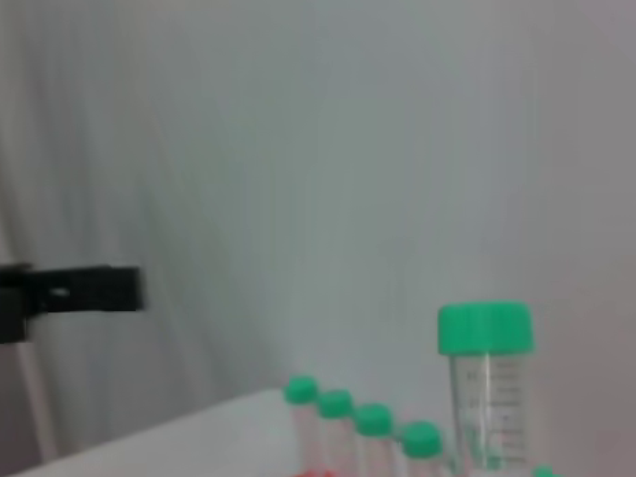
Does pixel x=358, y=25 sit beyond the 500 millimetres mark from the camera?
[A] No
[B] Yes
[B] Yes
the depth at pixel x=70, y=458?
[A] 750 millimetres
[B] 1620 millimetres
[A] 750 millimetres
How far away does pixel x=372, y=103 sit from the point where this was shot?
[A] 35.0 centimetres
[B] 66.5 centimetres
[B] 66.5 centimetres
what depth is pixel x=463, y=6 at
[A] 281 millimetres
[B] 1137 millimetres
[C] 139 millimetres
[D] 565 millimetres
[D] 565 millimetres
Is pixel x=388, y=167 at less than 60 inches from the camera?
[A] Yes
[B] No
[A] Yes
